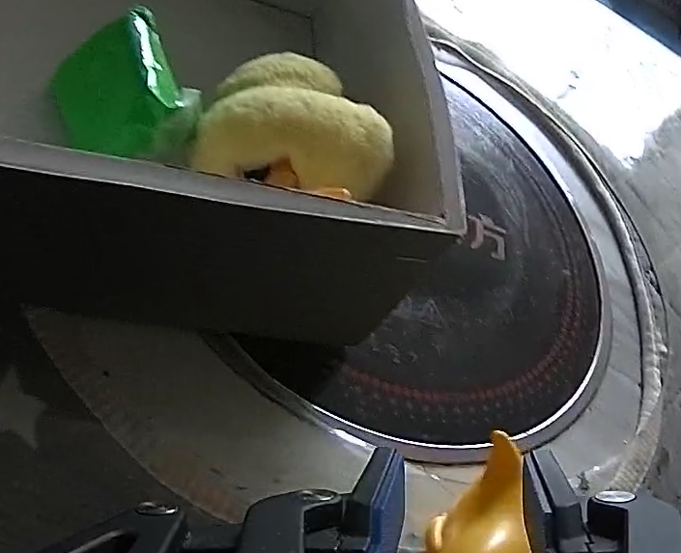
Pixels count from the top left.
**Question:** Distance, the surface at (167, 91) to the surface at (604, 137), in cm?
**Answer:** 31.6 cm

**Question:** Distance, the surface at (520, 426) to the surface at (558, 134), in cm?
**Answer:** 20.9 cm

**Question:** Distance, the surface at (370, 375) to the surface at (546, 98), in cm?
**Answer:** 25.7 cm

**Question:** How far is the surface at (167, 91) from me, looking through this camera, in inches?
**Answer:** 8.6 in

